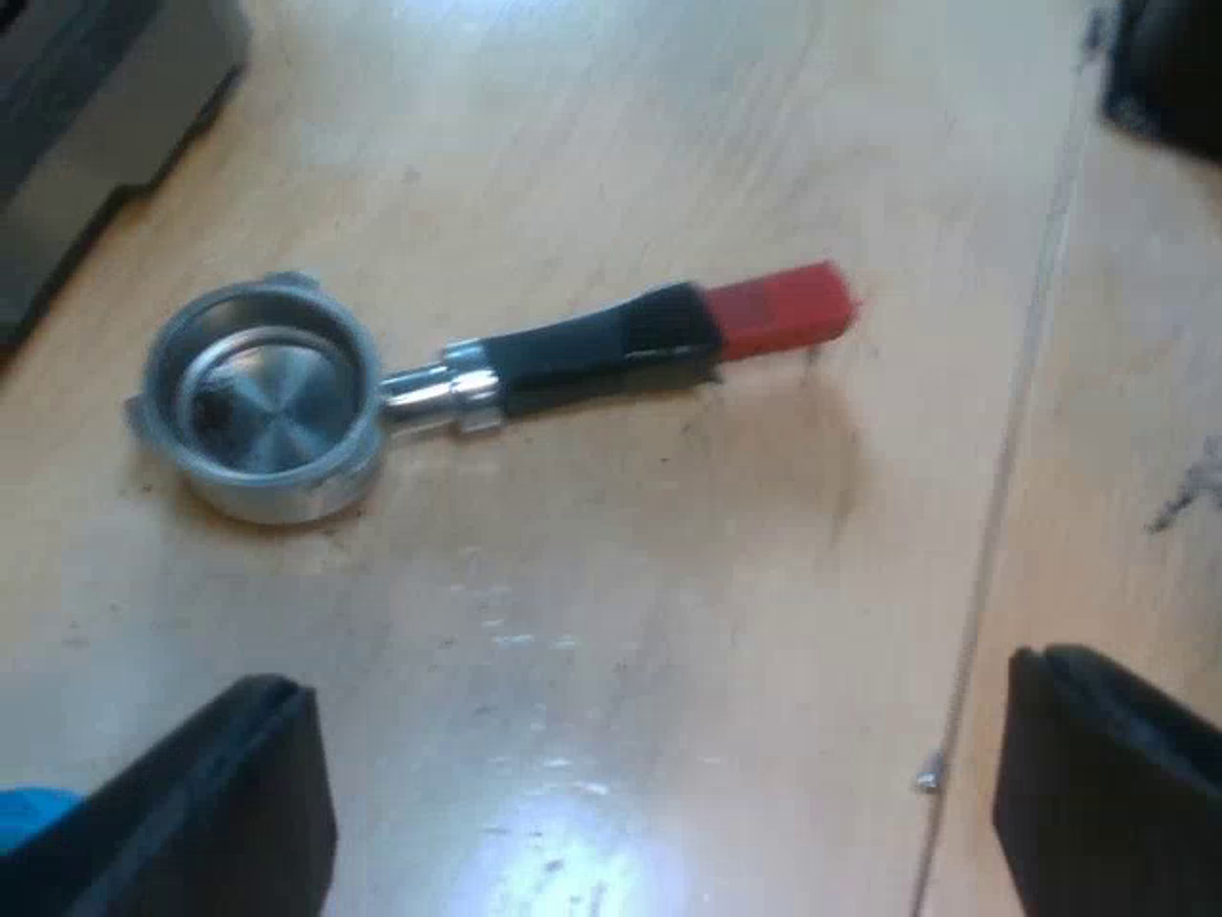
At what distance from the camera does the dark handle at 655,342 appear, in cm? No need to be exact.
33 cm.
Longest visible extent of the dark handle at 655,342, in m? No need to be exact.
0.07 m.
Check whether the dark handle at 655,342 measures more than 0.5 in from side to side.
Yes.
